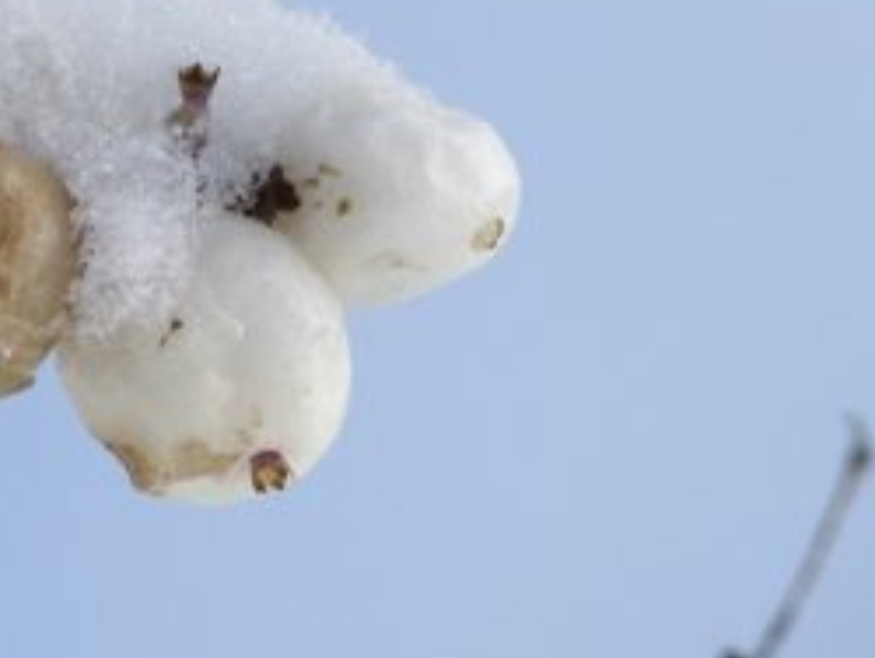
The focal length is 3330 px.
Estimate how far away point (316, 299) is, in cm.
12.9
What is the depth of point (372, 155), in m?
0.129
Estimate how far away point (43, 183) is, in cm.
12.8
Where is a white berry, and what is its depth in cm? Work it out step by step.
Location: (222, 376)
Edge pixels: (124, 463), (323, 285)
Size in pixels = sqrt((323 - 124)^2 + (463 - 285)^2) = 267 px
Real size ≈ 1.0 cm
Distance = focal length * real size / size in pixels = 3330 * 1.0 / 267 = 12.5 cm
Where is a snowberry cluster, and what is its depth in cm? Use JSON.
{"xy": [124, 201], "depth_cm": 12.8}
